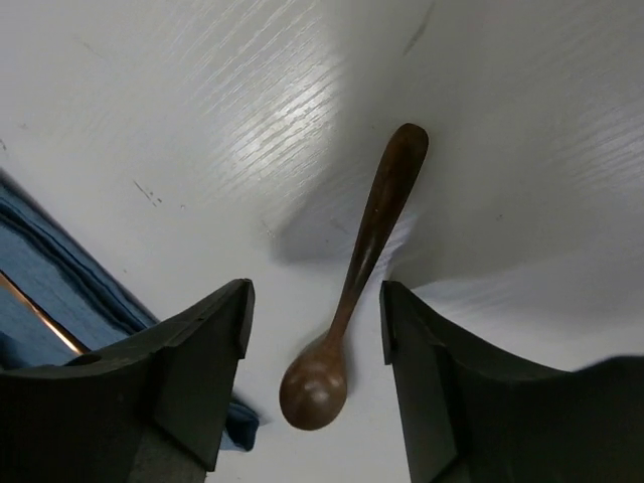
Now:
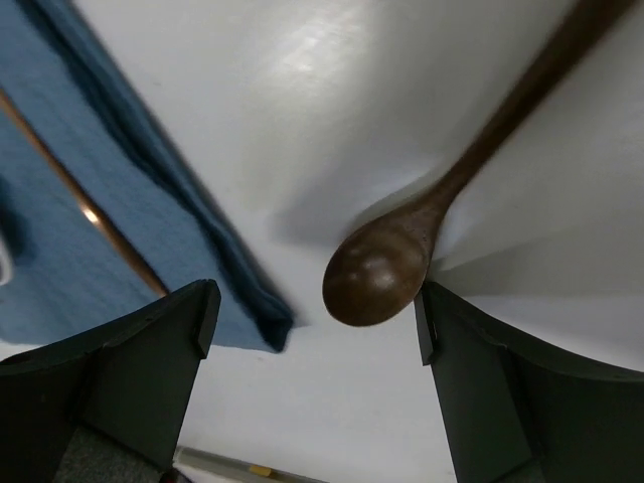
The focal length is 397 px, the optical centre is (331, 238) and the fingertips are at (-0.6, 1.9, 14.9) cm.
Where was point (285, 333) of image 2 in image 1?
[254, 432]
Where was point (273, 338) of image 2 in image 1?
[244, 439]
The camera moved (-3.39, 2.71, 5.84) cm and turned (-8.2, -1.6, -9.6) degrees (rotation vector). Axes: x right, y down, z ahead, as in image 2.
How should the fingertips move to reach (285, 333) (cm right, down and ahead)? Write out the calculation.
Same point in image 1: (254, 432)
Lens distortion: small
Corrected for the turn = (254, 432) rotated by (8.2, 1.6, 9.6) degrees = (244, 352)
Parallax in x = 244 − 285 = -41 px
Pixels from centre = 244 − 331 = -87 px
Depth = (focal length × move right − pixels from centre × move ahead) / parallax = (397 × (-3.39) − (-87) × 5.84) / (-41) = (-1345.83 − (-508.08)) / (-41) = -837.75 / (-41) = 20.4 cm
Right of the camera = (x − centre x) × depth / focal length = (285 − 331) × 20.4 / 397 = -2.4 cm
Down from the camera = (y − centre y) × depth / focal length = (333 − 238) × 20.4 / 397 = 4.9 cm
From the fingertips = (right, down, depth) − fingertips = (-2.4, 4.9, 20.4) − (-0.6, 1.9, 14.9) = (-1.8, 3.0, 5.5) cm
Is that point where the fingertips would close? no
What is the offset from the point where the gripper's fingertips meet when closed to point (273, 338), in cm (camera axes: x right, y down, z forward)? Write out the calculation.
Same point in image 1: (244, 439)
Lens distortion: small
Corrected for the turn = (244, 439) rotated by (8.2, 1.6, 9.6) degrees = (234, 356)
Parallax in x = 234 − 273 = -39 px
Pixels from centre = 234 − 331 = -97 px
Depth = (focal length × move right − pixels from centre × move ahead) / parallax = (397 × (-3.39) − (-97) × 5.84) / (-39) = (-1345.83 − (-566.48)) / (-39) = -779.35 / (-39) = 20.0 cm
Right of the camera = (x − centre x) × depth / focal length = (273 − 331) × 20.0 / 397 = -2.9 cm
Down from the camera = (y − centre y) × depth / focal length = (338 − 238) × 20.0 / 397 = 5.0 cm
From the fingertips = (right, down, depth) − fingertips = (-2.9, 5.0, 20.0) − (-0.6, 1.9, 14.9) = (-2.3, 3.1, 5.1) cm
Is that point where the fingertips would close? no
